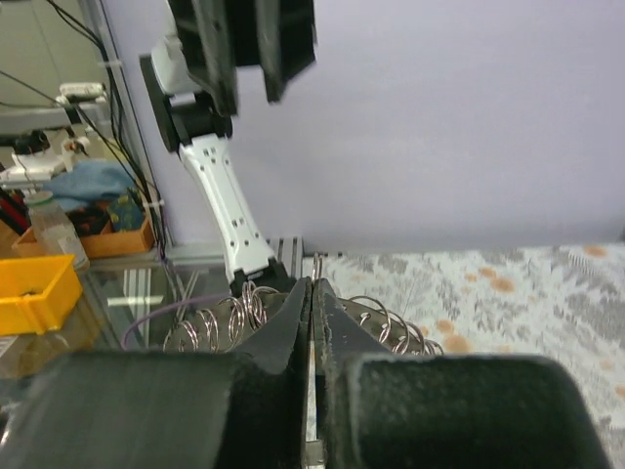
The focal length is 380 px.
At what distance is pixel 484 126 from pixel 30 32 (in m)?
2.465

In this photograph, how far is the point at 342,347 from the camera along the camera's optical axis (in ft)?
0.268

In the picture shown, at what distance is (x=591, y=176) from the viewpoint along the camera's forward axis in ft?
2.515

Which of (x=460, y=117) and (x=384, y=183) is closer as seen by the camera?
(x=460, y=117)

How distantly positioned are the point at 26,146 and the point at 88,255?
60.6 centimetres

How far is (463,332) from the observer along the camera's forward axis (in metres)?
0.588

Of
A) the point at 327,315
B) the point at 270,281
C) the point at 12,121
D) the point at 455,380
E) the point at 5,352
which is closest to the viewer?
the point at 455,380

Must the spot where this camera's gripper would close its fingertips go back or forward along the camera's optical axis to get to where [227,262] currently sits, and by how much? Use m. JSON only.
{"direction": "forward", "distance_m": 0.337}

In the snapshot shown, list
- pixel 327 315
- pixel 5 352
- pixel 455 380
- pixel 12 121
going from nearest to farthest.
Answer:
pixel 455 380 < pixel 327 315 < pixel 5 352 < pixel 12 121

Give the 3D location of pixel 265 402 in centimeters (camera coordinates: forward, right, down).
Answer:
(4.3, -0.6, 1.8)

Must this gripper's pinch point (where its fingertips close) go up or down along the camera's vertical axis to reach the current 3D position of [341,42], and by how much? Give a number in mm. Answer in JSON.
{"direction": "up", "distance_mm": 347}

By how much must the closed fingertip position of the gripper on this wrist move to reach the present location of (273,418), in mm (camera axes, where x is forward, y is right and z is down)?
(-101, -5, 4)

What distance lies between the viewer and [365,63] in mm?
653

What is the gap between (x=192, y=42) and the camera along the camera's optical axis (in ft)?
0.612

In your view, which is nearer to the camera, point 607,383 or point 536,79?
point 607,383

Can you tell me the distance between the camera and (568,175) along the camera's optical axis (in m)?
0.765

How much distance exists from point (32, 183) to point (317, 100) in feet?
3.254

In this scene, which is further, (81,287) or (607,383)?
(81,287)

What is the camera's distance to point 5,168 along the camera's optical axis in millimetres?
1280

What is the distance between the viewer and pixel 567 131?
71.7 cm

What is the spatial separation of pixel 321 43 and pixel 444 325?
50.4 centimetres

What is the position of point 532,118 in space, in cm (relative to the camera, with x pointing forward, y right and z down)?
(70.4, 40.3, -22.3)

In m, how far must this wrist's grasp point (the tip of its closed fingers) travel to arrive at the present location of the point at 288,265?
0.608

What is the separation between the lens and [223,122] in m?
0.516

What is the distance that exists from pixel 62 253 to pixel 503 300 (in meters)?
0.804

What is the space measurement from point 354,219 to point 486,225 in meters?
0.287

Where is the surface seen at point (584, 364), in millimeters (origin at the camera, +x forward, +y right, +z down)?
(527, 375, 176)
